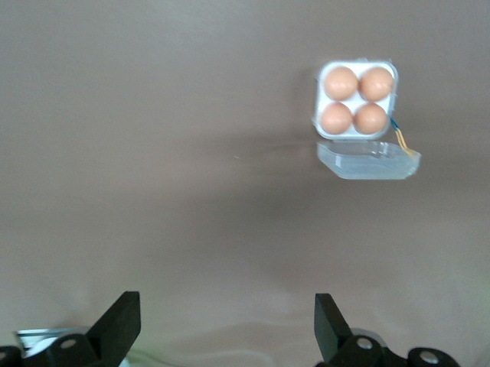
How far must I translate sideways so my jaws align with the orange-brown egg near (371, 118)?
=> For the orange-brown egg near (371, 118): 0.169 meters right.
how about the orange-brown egg near (371, 118), up or down from the tool axis in the gripper cam?
=> The answer is up.
How far in front of the end effector tip, along its axis, is the orange-brown egg near (371, 118)?
=> Roughly 0.225 meters.
